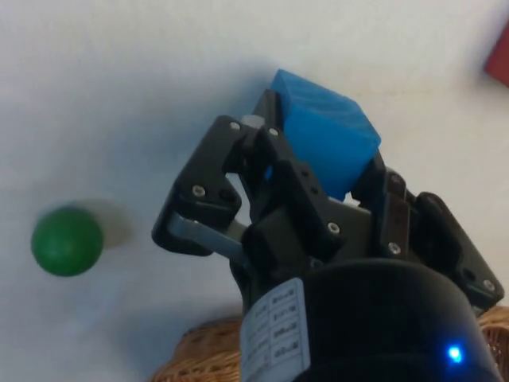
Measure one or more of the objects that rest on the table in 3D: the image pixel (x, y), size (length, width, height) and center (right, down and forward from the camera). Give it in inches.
green ball: [67, 241]; [1.5, 1.2, 1.6]; [-4.5, 1.1, 12.0] in

